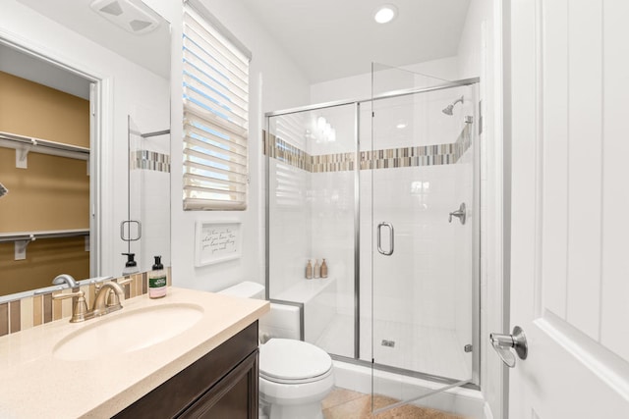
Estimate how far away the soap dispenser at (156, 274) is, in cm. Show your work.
Opposite edges: (157, 255), (157, 298)
Real span ≈ 17.9 cm
Span in pixels = 298 − 255 = 43 px
Focal length ≈ 270 px
Depth = focal length × real span / span in pixels = 270 × 17.9 / 43 = 112.4 cm
